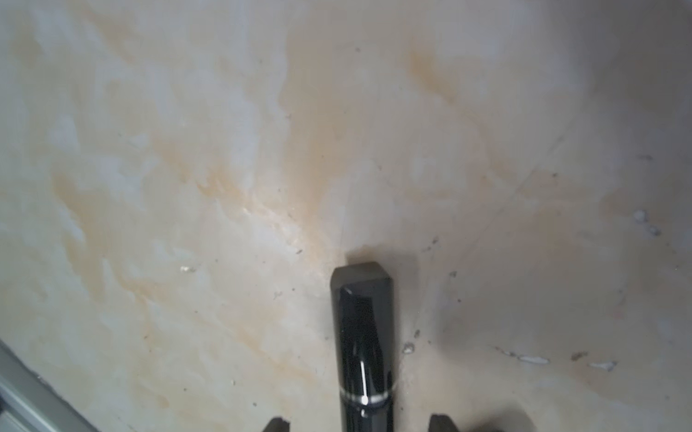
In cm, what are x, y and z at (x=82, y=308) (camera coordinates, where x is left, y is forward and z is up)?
(11.5, 13.7, -3.8)

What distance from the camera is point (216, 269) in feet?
0.388

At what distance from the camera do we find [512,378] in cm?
10.5

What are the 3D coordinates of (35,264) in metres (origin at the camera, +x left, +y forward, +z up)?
(0.132, 0.136, -0.020)

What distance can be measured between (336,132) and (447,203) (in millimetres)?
40

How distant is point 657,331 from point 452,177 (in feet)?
0.260

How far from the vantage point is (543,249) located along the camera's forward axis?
0.093 m

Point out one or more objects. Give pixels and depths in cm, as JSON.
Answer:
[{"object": "loose black lipstick", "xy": [365, 369], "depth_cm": 9.3}]

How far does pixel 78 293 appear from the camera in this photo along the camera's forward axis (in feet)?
0.445

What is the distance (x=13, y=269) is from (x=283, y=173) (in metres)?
0.134

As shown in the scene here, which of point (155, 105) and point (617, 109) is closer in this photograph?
point (617, 109)

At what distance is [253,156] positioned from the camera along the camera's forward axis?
0.105 m

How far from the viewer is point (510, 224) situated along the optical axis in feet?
0.305

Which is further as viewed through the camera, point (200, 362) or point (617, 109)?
point (200, 362)

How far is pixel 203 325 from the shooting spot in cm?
12.6

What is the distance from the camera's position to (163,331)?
131 mm

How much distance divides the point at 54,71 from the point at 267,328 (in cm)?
10.9

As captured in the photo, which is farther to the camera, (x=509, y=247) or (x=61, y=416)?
(x=61, y=416)
